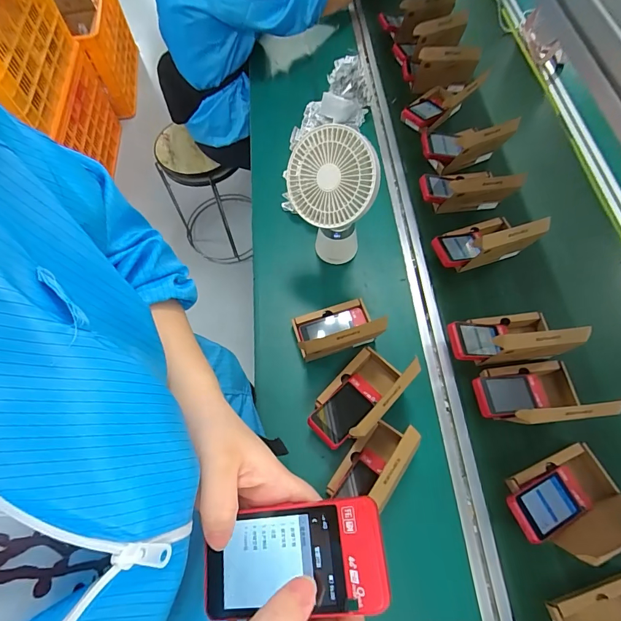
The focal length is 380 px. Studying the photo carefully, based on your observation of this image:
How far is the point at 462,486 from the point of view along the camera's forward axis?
60.7 centimetres

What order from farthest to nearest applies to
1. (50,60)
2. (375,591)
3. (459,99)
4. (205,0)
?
(50,60) → (205,0) → (459,99) → (375,591)

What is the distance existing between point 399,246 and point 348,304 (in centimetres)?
18.8

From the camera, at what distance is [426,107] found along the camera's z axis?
3.088ft

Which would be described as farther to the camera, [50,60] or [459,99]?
[50,60]

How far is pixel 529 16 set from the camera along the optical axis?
3.778 feet

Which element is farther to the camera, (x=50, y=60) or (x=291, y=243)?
(x=50, y=60)

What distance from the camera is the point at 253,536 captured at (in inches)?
10.11

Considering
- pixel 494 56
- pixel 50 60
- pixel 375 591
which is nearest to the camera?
pixel 375 591

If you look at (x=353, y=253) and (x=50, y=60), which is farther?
(x=50, y=60)

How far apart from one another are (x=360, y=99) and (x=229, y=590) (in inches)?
39.93

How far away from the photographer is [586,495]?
1.965ft

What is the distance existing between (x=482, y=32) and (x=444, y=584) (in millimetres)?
1417

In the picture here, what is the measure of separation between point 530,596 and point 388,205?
0.719m

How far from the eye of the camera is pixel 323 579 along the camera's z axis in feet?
0.781

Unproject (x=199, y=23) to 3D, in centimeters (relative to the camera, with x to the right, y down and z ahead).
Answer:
(-31.2, -80.5, 107.0)

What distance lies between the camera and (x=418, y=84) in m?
1.005

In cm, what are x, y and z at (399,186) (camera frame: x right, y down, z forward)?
(20.5, -28.6, 88.4)

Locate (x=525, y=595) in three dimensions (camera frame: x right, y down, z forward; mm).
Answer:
(312, 414, 555)

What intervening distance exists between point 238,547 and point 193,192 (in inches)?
64.62

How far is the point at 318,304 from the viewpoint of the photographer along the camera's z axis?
29.02 inches

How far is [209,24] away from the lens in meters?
1.050

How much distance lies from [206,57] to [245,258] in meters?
0.763
